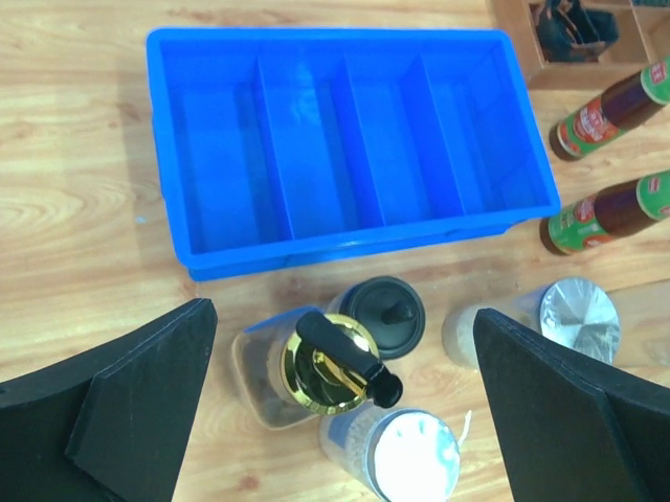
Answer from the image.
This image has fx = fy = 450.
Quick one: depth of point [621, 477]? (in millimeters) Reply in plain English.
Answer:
Measured from the camera, point [621, 477] is 67 millimeters away.
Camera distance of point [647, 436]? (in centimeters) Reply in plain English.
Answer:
The camera sees point [647, 436] at a depth of 6.2 centimeters.
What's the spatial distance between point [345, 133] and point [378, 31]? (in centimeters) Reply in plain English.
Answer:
Straight-line distance, point [345, 133] to point [378, 31]: 9.7 centimeters.
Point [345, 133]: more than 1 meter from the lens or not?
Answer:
no
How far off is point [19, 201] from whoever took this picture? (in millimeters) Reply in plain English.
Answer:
From the viewpoint of this photo, point [19, 201] is 385 millimeters away.
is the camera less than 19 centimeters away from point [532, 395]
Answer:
yes
